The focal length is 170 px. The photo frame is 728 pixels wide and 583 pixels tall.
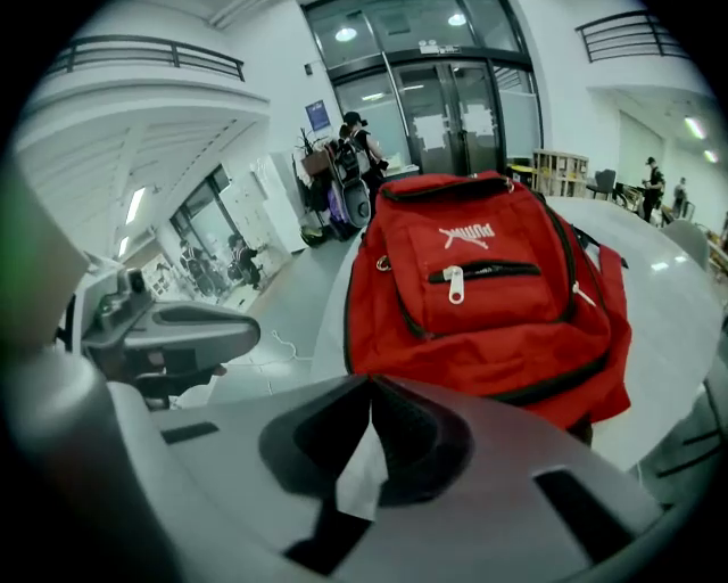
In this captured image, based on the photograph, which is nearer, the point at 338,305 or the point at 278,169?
the point at 338,305

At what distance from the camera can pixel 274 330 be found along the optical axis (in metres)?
1.499

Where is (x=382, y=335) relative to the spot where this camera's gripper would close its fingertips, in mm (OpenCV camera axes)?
(20, -2, 83)

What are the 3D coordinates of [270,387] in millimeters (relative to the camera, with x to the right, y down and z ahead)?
(-722, 697, 1027)

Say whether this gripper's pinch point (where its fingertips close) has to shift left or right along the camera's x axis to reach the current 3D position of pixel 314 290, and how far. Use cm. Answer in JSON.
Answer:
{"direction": "left", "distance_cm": 60.3}

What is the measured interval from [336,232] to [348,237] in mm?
205

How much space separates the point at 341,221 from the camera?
2.442 metres

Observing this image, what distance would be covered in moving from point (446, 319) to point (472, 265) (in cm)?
6.1

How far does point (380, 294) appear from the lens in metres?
0.235

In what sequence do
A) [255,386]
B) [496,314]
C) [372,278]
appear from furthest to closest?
[255,386] → [372,278] → [496,314]

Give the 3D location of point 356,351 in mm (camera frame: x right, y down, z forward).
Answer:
(-15, 64, 175)

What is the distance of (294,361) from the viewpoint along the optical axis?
1.163 meters

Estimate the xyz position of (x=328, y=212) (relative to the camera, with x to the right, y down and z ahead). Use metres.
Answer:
(-0.647, -1.179, 2.419)

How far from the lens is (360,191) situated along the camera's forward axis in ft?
5.116

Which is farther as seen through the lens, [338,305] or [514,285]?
[338,305]

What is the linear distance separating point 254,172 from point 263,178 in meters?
0.198

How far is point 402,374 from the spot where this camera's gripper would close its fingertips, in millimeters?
49

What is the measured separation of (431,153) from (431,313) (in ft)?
10.691

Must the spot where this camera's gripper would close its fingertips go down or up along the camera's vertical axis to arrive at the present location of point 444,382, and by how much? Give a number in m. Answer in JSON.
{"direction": "down", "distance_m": 0.023}

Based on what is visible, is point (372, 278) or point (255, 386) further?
point (255, 386)

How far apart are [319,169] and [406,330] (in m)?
2.531

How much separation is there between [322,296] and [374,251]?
1468 mm

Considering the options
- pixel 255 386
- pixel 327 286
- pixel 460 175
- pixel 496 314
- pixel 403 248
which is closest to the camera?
pixel 496 314

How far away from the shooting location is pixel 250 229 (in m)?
2.638

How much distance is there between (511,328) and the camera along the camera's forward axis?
0.419ft

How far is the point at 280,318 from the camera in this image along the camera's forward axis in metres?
1.617

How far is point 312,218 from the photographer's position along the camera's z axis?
2675mm
